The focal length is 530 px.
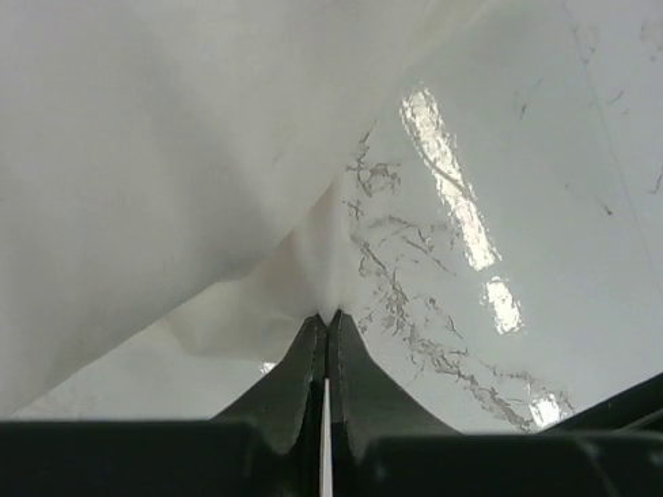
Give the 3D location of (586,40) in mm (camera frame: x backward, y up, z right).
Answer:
(-187, 73, 90)

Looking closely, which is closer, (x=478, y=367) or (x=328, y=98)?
(x=328, y=98)

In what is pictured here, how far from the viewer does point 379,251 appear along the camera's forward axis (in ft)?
0.647

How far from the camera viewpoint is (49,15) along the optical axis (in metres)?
0.172

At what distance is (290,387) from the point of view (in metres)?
0.092

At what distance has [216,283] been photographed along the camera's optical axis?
0.195 metres

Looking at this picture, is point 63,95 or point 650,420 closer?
point 63,95

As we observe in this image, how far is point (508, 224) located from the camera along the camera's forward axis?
0.199 m

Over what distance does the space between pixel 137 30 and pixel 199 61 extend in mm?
21

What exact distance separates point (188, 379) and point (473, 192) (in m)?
0.128

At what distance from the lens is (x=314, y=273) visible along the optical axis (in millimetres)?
192

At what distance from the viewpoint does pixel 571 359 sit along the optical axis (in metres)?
0.214

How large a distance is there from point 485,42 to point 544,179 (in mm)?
54

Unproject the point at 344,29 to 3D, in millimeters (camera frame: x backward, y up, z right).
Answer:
(-179, 73, 4)

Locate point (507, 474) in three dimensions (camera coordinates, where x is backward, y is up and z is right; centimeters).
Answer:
(-3.1, -1.4, 1.1)

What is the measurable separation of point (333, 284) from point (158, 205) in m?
0.068

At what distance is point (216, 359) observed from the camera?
0.659 feet

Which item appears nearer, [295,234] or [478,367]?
[295,234]

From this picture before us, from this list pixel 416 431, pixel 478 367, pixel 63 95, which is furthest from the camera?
pixel 478 367

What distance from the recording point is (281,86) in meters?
0.183

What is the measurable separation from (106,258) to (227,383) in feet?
0.211

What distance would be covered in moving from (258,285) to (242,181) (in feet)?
0.125

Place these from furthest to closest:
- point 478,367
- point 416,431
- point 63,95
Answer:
point 478,367
point 63,95
point 416,431
